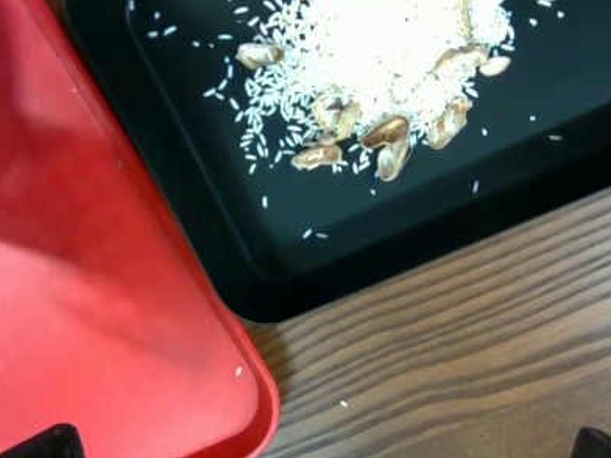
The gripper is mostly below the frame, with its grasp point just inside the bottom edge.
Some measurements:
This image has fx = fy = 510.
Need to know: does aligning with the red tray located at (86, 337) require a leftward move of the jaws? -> Yes.
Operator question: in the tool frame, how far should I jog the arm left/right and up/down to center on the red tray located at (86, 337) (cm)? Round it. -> 15 left / 10 down
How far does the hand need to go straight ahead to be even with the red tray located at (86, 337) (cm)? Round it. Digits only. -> 19
